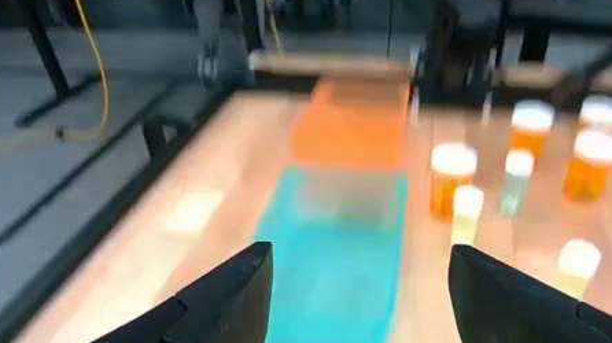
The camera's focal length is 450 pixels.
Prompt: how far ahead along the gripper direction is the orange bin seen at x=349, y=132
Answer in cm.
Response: 43 cm

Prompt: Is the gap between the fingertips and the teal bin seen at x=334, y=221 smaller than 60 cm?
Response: Yes

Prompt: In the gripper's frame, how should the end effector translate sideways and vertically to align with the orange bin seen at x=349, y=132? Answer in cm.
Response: Right by 2 cm, down by 6 cm

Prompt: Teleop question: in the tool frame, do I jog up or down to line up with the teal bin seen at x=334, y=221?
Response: Down

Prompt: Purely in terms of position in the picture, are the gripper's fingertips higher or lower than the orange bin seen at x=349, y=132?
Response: Lower

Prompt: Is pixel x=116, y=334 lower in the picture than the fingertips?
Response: Yes

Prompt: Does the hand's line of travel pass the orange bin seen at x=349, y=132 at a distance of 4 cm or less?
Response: No

